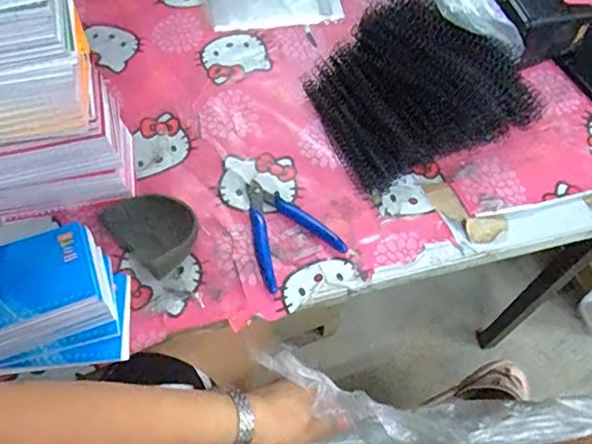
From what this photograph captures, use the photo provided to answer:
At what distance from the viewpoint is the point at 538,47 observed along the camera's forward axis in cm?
58.3

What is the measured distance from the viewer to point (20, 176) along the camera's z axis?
1.559 feet

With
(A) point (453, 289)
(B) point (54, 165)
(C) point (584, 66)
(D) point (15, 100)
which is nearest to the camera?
(D) point (15, 100)

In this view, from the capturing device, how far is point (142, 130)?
1.904 ft

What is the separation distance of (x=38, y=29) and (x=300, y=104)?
0.956 ft

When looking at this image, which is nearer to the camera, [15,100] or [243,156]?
[15,100]

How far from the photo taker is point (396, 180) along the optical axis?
1.796ft

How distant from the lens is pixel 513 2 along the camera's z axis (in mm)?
570

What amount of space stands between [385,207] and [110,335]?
0.943 ft

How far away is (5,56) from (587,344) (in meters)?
1.214

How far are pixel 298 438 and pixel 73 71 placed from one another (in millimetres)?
360

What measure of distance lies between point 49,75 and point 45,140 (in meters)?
0.067

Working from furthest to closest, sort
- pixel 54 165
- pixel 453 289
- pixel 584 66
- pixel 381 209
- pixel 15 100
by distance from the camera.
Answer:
pixel 453 289, pixel 584 66, pixel 381 209, pixel 54 165, pixel 15 100

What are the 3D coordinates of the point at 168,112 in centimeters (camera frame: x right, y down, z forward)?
(-14.2, -12.2, 58.9)

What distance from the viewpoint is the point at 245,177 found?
1.819ft

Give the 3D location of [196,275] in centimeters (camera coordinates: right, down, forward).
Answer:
(-9.4, 5.1, 50.2)

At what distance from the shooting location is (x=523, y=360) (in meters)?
1.213

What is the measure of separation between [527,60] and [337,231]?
30.0 centimetres

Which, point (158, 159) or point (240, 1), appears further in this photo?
point (240, 1)

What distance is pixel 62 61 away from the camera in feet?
1.310

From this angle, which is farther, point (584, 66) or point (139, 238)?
point (584, 66)

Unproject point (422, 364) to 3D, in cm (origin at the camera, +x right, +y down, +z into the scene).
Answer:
(28.6, 32.2, 119.7)

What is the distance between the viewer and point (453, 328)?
3.863ft
